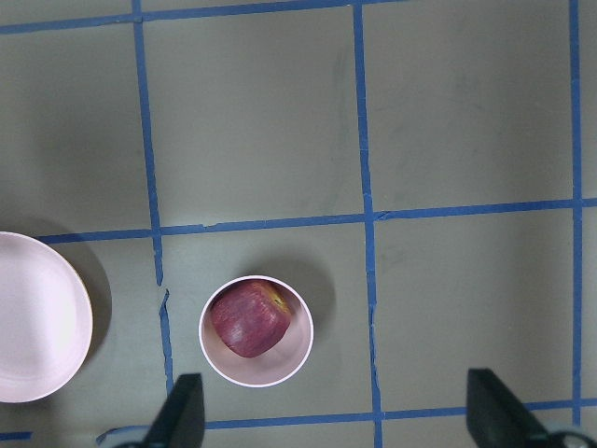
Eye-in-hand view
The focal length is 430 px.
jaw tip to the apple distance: 31.2 cm
